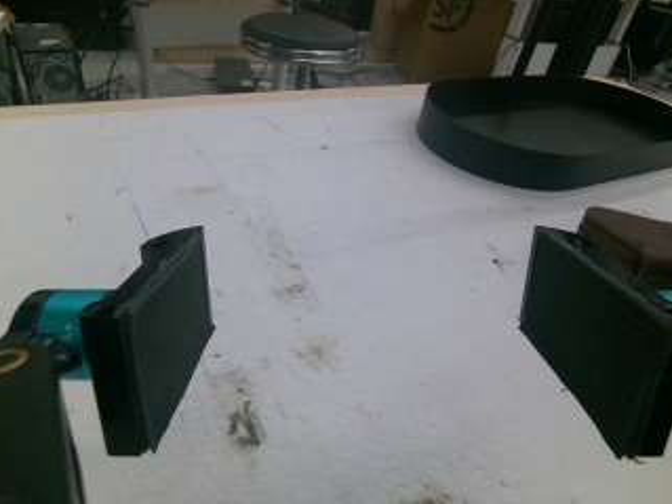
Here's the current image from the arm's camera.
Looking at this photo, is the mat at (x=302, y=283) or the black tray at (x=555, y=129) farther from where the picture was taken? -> the black tray
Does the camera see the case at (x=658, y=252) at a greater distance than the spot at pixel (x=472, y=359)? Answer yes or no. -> yes
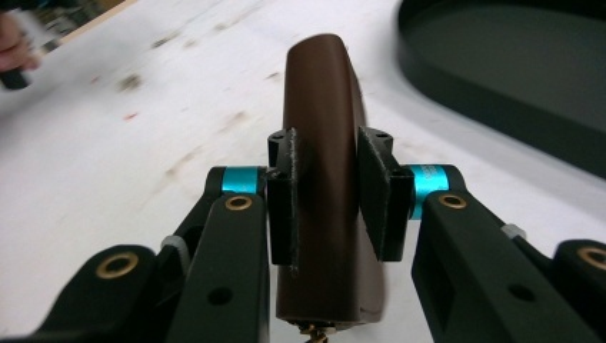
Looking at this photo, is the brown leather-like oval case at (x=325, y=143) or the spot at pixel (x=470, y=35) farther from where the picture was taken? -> the spot at pixel (x=470, y=35)
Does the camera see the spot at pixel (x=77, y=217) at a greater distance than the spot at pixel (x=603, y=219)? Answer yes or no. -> yes
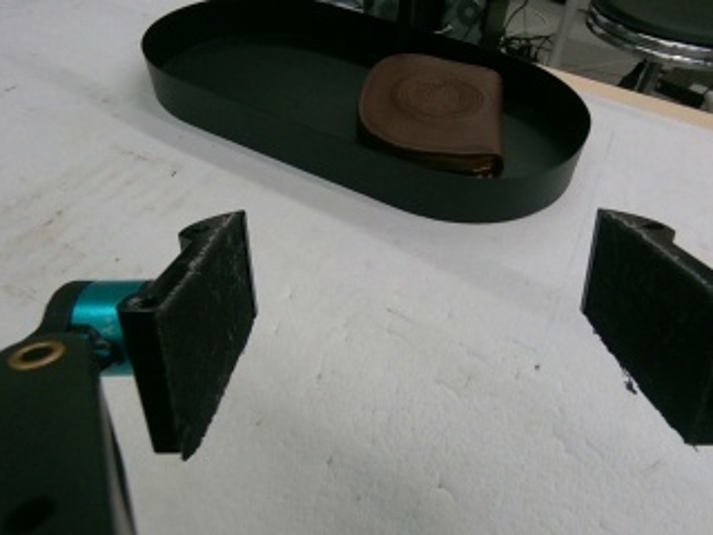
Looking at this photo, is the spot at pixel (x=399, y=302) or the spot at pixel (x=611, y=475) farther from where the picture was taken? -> the spot at pixel (x=399, y=302)
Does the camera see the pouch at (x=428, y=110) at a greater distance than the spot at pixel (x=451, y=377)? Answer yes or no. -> yes
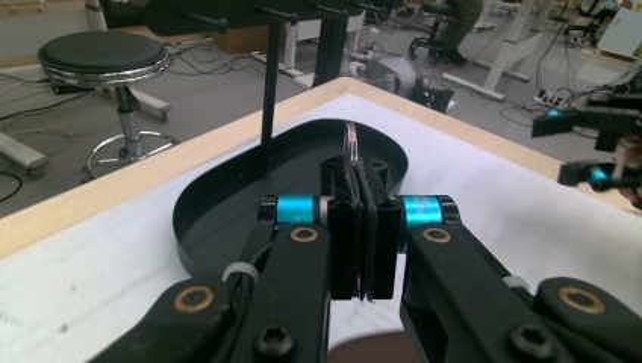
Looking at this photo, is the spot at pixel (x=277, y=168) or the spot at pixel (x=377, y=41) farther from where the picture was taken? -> the spot at pixel (x=377, y=41)
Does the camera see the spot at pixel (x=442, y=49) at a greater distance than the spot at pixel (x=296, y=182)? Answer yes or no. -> yes
